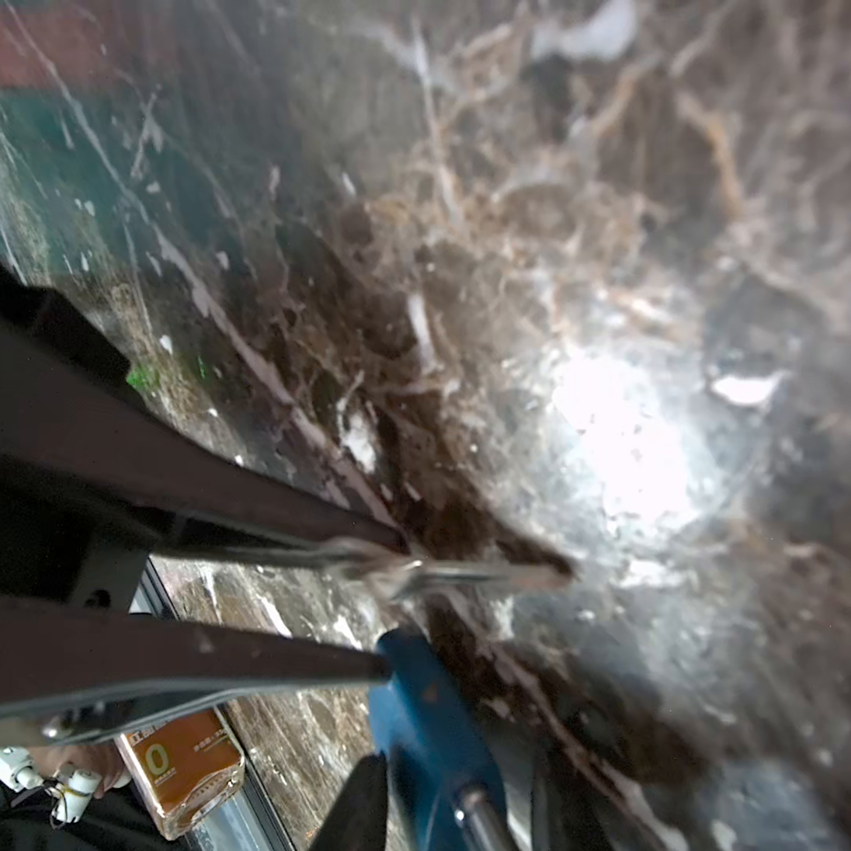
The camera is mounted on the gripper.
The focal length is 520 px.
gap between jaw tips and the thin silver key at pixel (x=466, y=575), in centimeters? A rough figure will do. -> 4 cm
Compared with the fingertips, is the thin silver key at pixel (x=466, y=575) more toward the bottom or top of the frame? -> Top
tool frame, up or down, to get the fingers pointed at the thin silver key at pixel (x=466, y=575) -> Up
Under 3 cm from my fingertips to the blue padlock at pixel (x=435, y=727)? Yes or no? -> Yes
